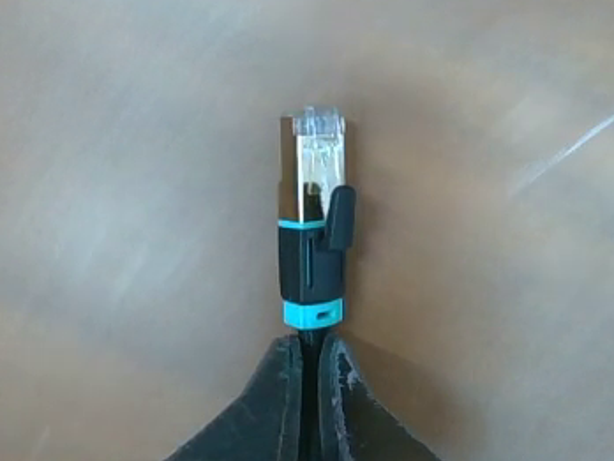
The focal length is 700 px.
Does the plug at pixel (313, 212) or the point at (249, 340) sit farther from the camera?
the point at (249, 340)
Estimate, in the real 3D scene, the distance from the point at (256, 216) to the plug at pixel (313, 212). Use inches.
0.8 inches
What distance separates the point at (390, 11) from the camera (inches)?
5.7 inches
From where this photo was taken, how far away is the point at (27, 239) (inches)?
6.3 inches
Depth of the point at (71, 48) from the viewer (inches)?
6.0 inches
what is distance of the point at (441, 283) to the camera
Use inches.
5.9 inches
